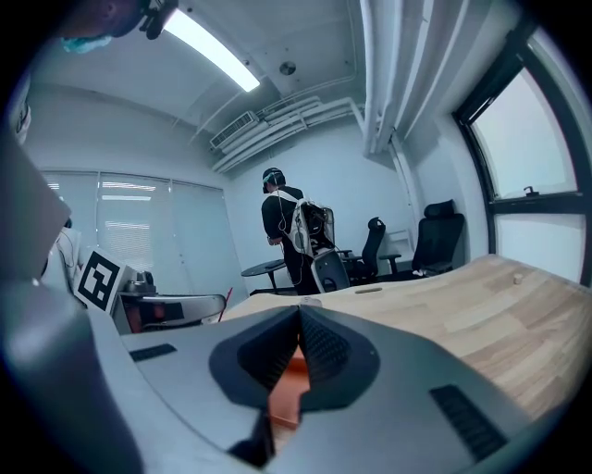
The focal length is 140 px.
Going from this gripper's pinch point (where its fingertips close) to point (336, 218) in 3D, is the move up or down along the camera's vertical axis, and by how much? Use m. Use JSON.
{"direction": "up", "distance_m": 0.318}

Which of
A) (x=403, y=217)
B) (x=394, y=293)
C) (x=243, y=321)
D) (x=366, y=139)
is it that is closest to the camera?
(x=243, y=321)

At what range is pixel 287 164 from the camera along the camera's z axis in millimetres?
2279

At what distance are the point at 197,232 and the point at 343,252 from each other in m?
2.299

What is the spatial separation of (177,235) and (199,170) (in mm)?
1247

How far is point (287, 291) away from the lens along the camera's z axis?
2384 millimetres

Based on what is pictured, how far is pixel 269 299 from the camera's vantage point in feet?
2.447

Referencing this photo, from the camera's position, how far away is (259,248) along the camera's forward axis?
8.211ft

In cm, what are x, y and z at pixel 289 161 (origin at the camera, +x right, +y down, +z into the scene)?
(-13.7, -130.1, 225.8)

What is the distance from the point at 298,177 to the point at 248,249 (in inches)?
62.84

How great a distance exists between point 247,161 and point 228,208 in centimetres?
104.4

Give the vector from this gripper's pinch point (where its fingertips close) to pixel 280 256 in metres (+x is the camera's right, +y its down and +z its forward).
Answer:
(-0.286, 0.297, 2.255)

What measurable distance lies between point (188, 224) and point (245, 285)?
1.539 m

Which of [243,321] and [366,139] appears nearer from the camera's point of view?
[243,321]

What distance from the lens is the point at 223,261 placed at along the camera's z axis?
228.6 cm

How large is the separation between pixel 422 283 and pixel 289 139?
8.981 feet

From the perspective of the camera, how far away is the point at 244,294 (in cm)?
252.2

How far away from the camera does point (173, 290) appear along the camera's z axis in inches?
56.54

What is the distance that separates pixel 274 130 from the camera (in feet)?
6.005

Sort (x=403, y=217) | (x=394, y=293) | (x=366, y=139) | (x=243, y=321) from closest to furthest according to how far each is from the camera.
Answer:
1. (x=243, y=321)
2. (x=394, y=293)
3. (x=366, y=139)
4. (x=403, y=217)

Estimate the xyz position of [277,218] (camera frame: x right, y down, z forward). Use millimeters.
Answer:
(-153, -128, 1012)

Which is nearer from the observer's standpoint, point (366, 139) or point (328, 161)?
point (366, 139)

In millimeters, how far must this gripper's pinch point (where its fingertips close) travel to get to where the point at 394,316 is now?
432

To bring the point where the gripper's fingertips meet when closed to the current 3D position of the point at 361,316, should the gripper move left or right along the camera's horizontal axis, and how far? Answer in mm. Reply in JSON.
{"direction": "right", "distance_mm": 217}

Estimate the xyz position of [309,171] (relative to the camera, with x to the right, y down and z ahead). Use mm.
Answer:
(187, -1053, 2153)

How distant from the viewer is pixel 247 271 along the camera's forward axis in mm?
1822

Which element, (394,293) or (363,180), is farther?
(363,180)
